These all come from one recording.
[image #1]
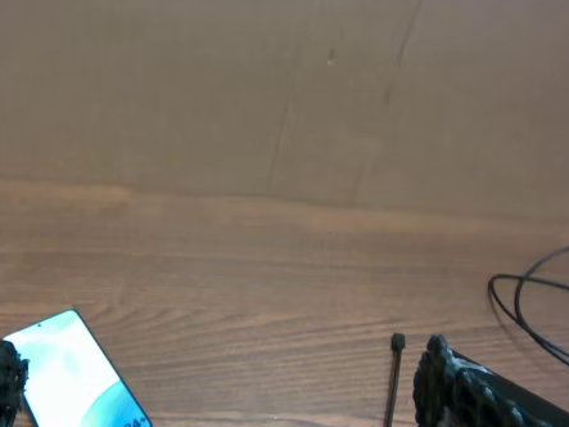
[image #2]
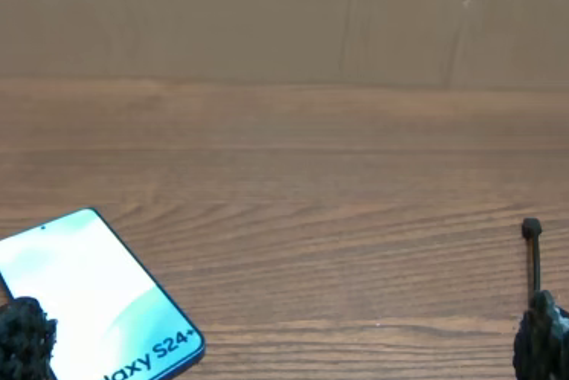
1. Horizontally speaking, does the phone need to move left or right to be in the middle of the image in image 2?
right
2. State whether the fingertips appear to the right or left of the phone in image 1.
right
